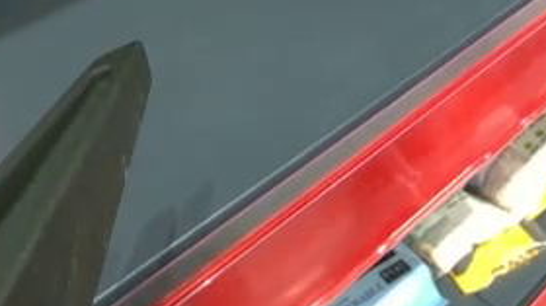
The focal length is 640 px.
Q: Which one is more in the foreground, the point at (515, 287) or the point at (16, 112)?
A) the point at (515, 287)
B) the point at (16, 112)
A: B
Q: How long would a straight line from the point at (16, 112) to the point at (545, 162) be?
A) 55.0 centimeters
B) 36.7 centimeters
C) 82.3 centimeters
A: A
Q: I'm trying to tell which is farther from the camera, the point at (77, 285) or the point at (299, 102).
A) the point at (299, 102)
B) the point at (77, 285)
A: A
